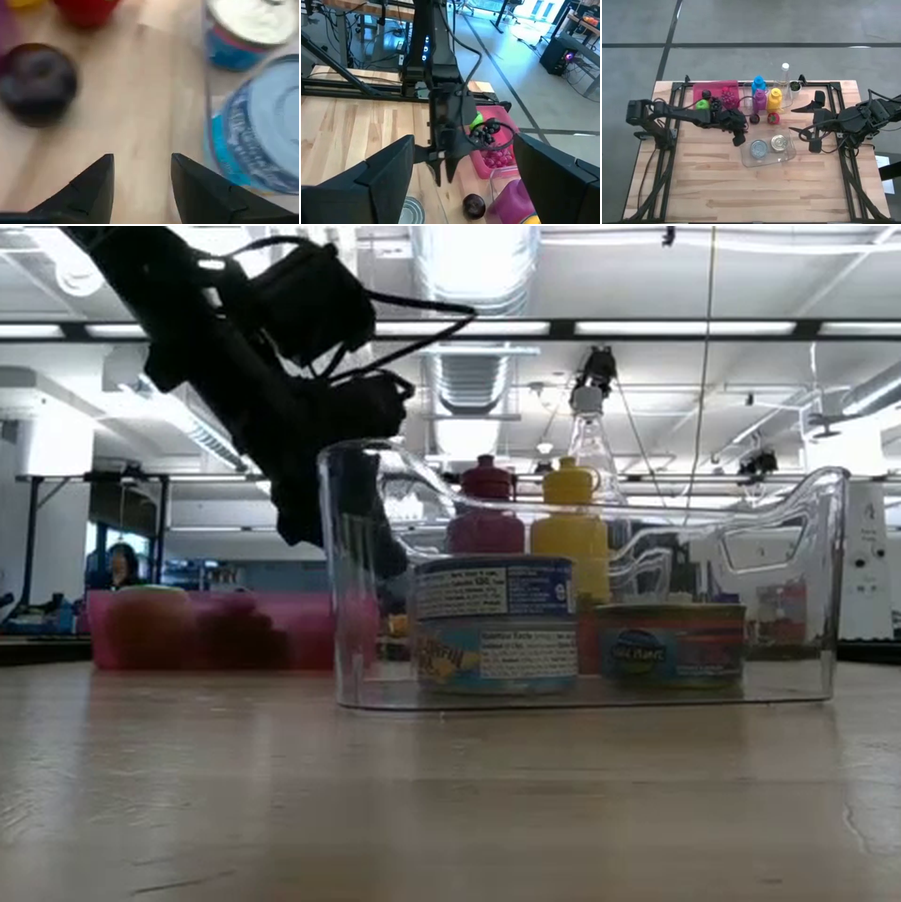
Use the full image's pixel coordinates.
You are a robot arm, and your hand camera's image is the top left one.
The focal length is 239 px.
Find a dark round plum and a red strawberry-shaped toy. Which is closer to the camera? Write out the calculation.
Dark round plum: at (37, 85), depth ≈ 14.4 cm
Red strawberry-shaped toy: at (88, 0), depth ≈ 18.0 cm
Depths: 14.4 < 18.0
Answer: dark round plum
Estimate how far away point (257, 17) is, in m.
0.186
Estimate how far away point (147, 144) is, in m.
0.190
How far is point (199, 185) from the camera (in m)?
0.077
